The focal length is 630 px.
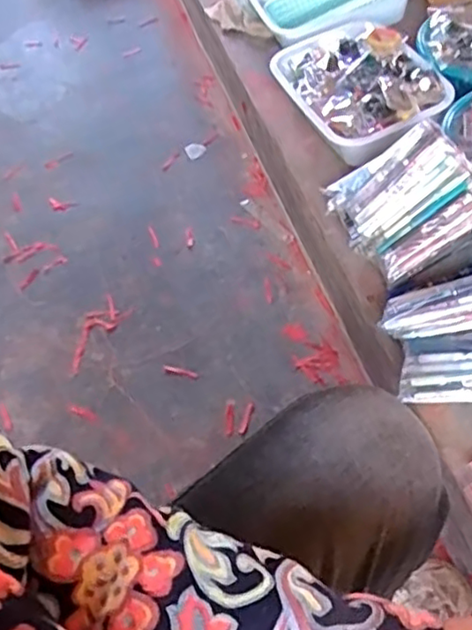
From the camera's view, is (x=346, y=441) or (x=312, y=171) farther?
(x=312, y=171)

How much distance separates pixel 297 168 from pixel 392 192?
0.839 ft

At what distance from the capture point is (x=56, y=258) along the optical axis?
1.238 metres

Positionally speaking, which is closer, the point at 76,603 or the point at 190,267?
the point at 76,603

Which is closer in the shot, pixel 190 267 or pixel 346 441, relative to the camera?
pixel 346 441

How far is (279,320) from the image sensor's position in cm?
105.3

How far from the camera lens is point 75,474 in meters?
0.335

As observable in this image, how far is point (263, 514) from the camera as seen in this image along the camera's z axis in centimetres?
40.7

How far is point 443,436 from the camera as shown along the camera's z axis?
2.257ft

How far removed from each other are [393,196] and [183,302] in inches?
18.99

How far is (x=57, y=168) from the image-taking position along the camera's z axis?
1.381 m

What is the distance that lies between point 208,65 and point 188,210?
0.388 metres

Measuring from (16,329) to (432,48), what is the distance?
0.851 meters

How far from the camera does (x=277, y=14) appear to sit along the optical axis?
3.760 ft

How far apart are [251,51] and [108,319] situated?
1.802ft

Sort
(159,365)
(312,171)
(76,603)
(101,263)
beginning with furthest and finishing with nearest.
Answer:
1. (101,263)
2. (159,365)
3. (312,171)
4. (76,603)

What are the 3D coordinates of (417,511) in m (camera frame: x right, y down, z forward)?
(0.125, 0.134, 0.426)

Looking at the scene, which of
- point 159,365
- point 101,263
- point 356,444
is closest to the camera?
point 356,444

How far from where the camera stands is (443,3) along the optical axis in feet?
3.194

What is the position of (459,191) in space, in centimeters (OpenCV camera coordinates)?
(27.4, -15.2, 75.0)

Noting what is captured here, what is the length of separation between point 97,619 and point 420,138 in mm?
643

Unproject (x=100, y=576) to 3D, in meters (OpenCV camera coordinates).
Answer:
(-0.062, 0.120, 0.297)

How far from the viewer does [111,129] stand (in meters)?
1.410
